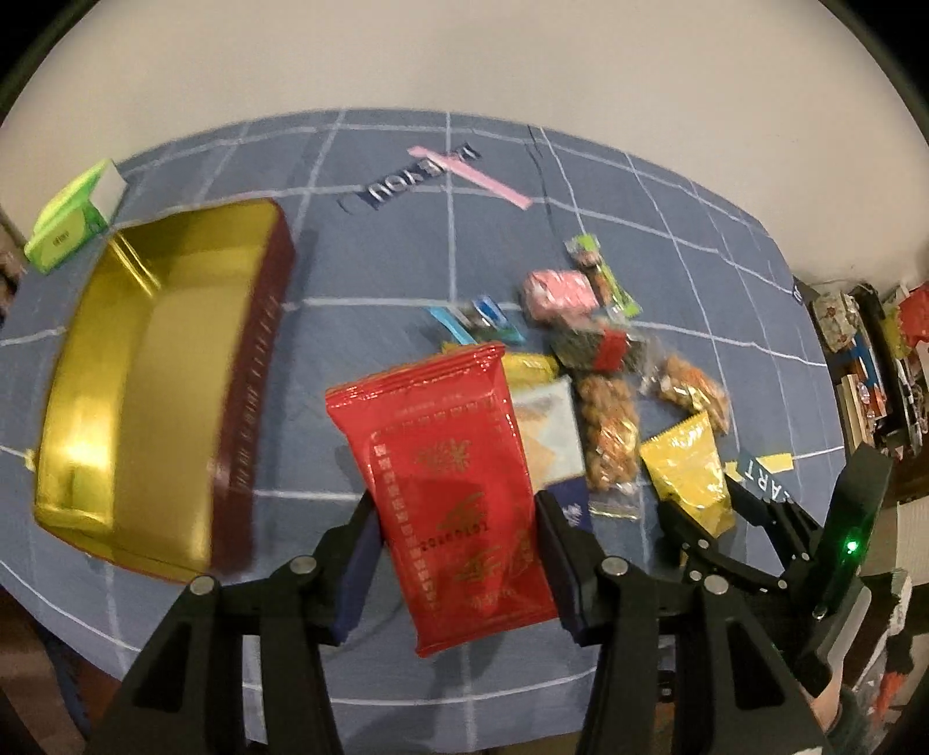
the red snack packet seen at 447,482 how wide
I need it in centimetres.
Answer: 4.8 cm
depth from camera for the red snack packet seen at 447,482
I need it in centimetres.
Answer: 10.4 cm
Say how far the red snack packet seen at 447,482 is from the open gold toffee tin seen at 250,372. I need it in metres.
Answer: 0.136 m
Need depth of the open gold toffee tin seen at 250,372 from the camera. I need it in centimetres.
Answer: 17.1 cm
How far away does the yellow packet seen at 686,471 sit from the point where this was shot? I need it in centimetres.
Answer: 20.6 cm
